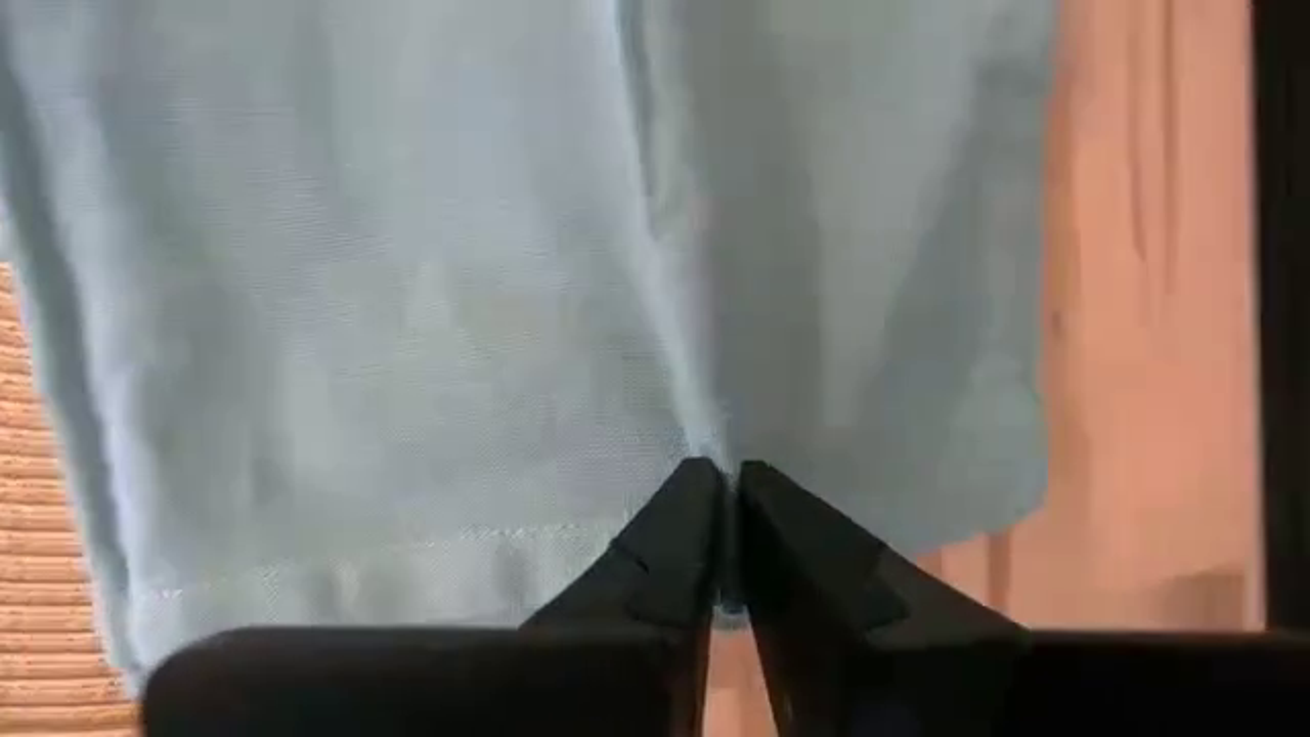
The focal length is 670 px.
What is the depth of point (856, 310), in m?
0.147
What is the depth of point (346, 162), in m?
0.126
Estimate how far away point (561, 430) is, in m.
0.136
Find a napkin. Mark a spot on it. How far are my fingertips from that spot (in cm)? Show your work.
Where the fingertips would meet: at (721, 491), depth: about 11.0 cm
Napkin: at (512, 267), depth: about 13.2 cm
Ahead = object depth - fingertip depth = 13.2 - 11.0 = 2.2 cm
Right of the fingertips: about -4.0 cm
Down from the fingertips: about -4.1 cm
Total distance = sqrt(ahead^2 + right^2 + down^2) = sqrt(2.2^2 + (-4.0)^2 + (-4.1)^2) = 6.1 cm
